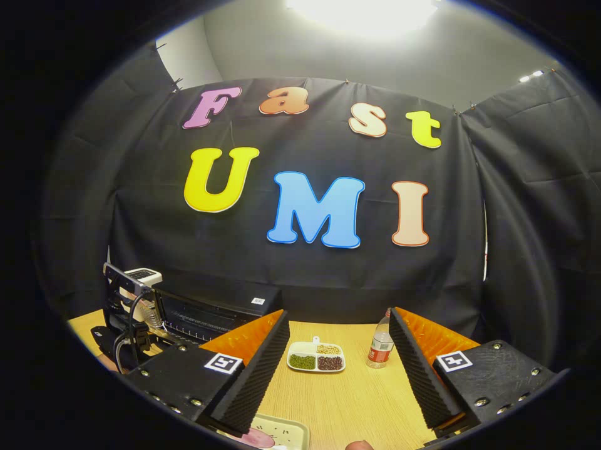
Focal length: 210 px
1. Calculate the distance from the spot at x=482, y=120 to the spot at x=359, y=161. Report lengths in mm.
775 millimetres
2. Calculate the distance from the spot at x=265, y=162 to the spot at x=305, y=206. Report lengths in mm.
258 millimetres
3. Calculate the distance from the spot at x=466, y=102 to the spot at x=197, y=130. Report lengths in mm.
1547 millimetres
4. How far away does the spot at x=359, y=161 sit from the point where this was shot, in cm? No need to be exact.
72 centimetres
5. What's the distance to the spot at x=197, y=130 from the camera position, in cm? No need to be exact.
77 centimetres
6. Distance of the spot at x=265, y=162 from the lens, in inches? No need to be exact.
29 inches
